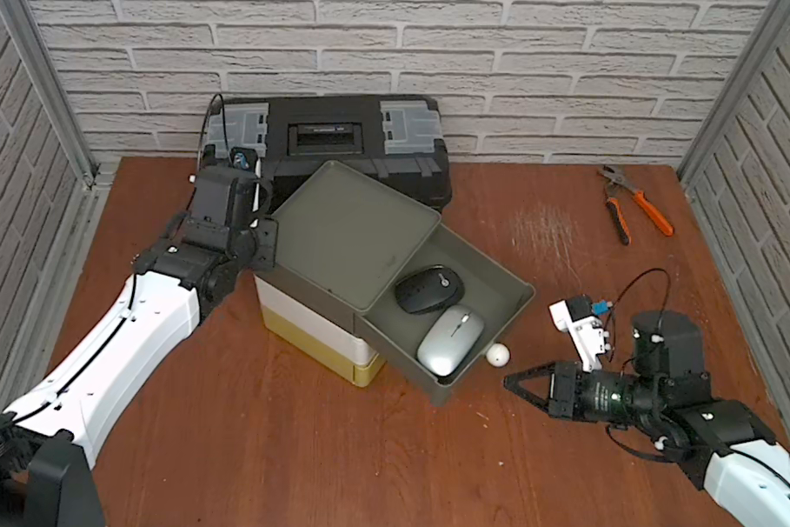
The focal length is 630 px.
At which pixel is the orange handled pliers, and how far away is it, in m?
(613, 194), 1.197 m
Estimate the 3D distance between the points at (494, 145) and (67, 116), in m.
0.80
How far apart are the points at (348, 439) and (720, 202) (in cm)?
82.4
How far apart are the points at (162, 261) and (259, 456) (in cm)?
40.9
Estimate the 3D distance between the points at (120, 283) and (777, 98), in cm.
112.4
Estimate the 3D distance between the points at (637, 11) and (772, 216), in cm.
39.9
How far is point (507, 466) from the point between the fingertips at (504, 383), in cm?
16.4
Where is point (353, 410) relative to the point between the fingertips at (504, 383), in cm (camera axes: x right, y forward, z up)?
-19.0, 14.0, -7.2
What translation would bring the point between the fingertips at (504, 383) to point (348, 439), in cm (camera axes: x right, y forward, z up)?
-19.6, 11.3, -10.6
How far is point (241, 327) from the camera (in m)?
1.02
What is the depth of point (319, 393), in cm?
94.2
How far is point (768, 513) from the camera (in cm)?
51.4
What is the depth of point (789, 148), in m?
0.98
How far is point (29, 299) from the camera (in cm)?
108.3
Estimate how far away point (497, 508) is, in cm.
84.1
